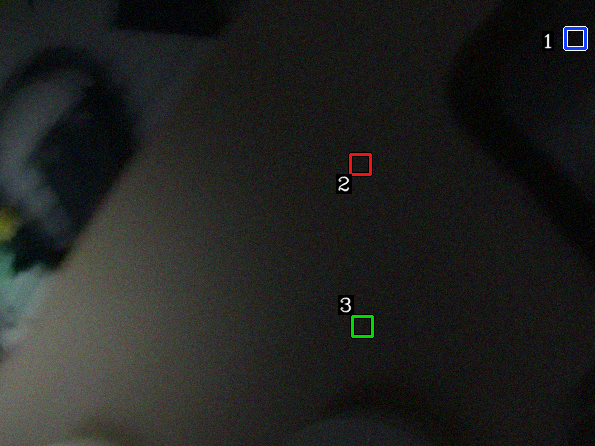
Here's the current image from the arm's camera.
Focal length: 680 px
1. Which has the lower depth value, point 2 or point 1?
point 1
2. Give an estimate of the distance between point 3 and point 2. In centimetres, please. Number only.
10
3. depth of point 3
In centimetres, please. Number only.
40
